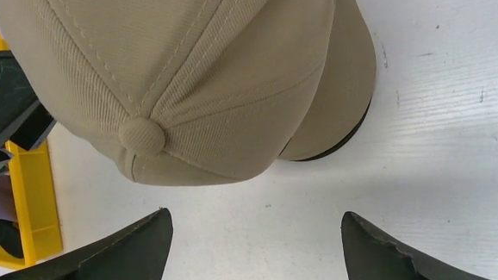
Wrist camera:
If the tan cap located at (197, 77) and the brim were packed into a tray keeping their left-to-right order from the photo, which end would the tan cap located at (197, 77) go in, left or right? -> left
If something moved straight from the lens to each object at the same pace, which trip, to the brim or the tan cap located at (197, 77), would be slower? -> the brim
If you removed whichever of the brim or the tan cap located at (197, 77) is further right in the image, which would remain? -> the tan cap
